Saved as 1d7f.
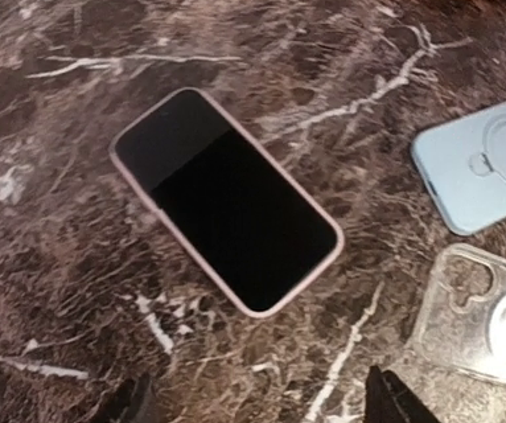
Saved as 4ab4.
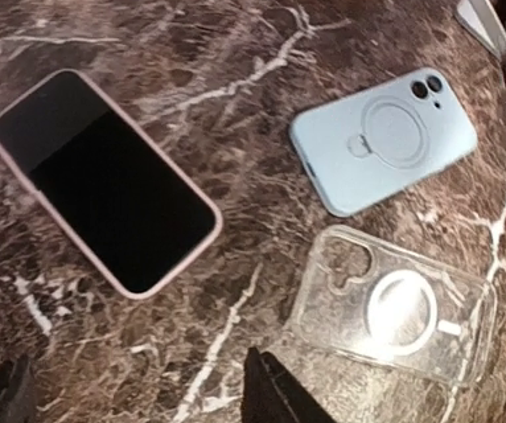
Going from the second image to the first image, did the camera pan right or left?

Left.

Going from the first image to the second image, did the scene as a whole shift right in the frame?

No.

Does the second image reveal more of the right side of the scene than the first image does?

Yes.

